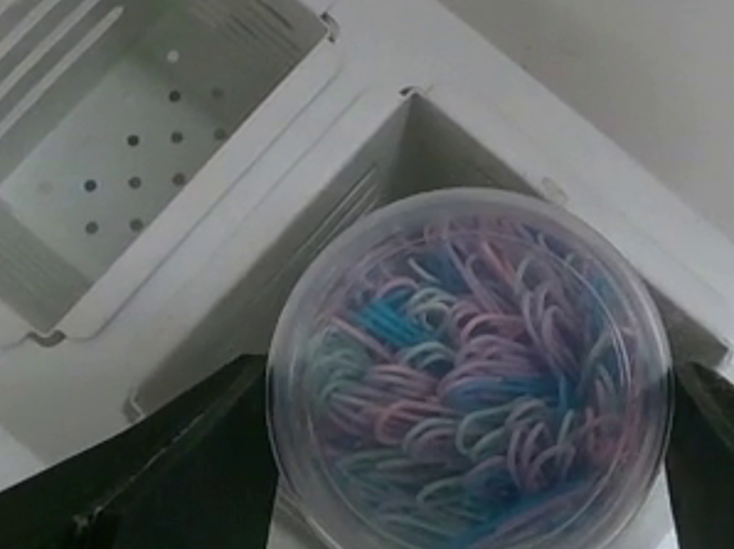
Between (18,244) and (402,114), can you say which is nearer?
(402,114)

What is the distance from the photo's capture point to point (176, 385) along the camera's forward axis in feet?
0.59

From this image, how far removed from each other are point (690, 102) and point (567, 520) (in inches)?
8.32

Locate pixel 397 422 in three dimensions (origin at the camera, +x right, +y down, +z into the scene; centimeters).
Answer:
(0.4, 2.0, 13.2)

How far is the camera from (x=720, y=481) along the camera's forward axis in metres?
0.11

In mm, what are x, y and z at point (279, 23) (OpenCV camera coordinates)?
(-18, -52, 203)

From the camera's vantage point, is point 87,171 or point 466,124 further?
point 87,171

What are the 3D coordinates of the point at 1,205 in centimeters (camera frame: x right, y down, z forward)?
(-10.1, -1.9, 28.5)

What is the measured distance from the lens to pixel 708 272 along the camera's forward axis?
6.66 inches

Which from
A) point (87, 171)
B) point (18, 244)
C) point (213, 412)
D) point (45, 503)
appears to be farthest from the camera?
point (87, 171)

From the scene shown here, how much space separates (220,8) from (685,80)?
0.515 ft

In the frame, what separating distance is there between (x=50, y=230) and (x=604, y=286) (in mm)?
195

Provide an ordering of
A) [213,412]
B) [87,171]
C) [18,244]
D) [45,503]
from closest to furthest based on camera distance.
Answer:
[45,503]
[213,412]
[18,244]
[87,171]

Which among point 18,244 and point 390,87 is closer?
point 390,87

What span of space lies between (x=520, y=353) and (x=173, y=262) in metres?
0.07

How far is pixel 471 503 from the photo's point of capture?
0.13 meters

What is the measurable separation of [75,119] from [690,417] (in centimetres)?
21.9

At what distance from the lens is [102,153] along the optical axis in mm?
289

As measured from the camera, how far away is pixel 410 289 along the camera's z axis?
0.444 ft

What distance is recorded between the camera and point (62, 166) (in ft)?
0.95

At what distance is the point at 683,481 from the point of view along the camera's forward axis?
0.422ft

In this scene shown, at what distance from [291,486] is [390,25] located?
8.8 centimetres

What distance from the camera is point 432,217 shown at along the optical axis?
0.14 m
